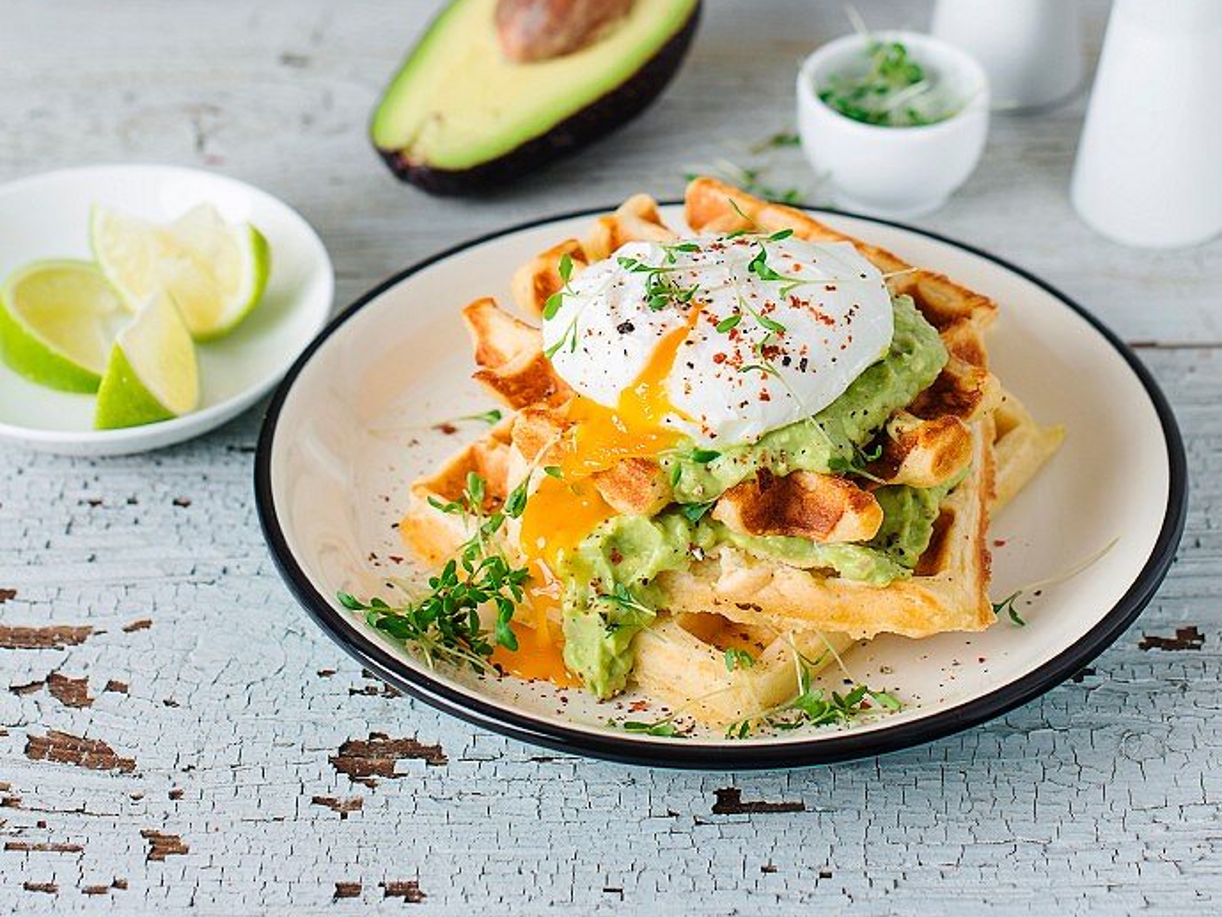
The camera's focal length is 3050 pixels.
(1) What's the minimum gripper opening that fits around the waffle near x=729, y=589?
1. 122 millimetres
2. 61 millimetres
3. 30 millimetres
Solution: 1
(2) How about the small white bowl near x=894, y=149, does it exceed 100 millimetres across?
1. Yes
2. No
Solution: 2
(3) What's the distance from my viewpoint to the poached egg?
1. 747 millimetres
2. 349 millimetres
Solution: 1
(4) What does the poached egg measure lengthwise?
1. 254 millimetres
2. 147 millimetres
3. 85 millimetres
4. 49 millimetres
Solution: 3
